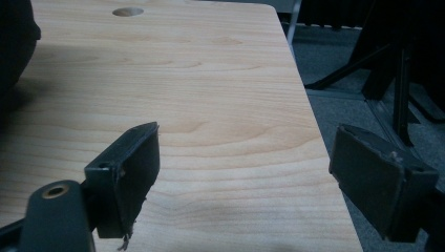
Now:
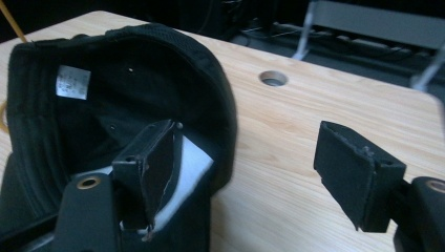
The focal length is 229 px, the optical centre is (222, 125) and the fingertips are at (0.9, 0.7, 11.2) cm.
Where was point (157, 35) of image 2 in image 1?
out of view
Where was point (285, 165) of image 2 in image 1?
[140, 61]
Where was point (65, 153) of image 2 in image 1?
out of view
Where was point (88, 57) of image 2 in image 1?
out of view
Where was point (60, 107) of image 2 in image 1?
out of view
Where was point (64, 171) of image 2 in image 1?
out of view
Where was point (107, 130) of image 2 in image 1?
out of view
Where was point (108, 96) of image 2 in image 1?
out of view
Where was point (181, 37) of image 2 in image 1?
out of view
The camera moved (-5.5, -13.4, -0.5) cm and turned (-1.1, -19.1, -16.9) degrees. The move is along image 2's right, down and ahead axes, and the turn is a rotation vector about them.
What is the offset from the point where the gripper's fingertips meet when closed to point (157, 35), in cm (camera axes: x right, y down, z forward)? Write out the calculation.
Match in image 1: out of view, so can't triangulate
Depth by eye ~ 13.3 cm
Right of the camera = (x - centre x) * depth / focal length = (157 - 222) * 13.3 / 229 = -3.8 cm
Down from the camera = (y - centre y) * depth / focal length = (35 - 125) * 13.3 / 229 = -5.2 cm
Offset = (right, down, depth) - fingertips = (-3.8, -5.2, 13.3) - (0.9, 0.7, 11.2) = (-4.7, -5.9, 2.1) cm
Is that point where the fingertips would close? no
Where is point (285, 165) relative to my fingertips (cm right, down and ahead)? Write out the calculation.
Match in image 1: (140, 61)
Lens distortion: small
Without the rotation = (140, 61) rotated by (1.1, 19.1, 16.9) degrees = (240, 50)
Parallax in y = 50 - 165 = -115 px
Pixels from centre = 50 - 125 = -75 px
Depth = (focal length * move down - pixels from centre * move ahead) / parallax = (229 * (-13.4) - (-75) * (-0.5)) / (-115) = (-3068.6 - 37.5) / (-115) = -3106.1 / (-115) = 27.0 cm
Right of the camera ~ 7.6 cm
Down from the camera ~ 4.7 cm
Offset = (right, down, depth) - fingertips = (7.6, 4.7, 27.0) - (0.9, 0.7, 11.2) = (6.7, 4.0, 15.8) cm
Is that point where the fingertips would close? no
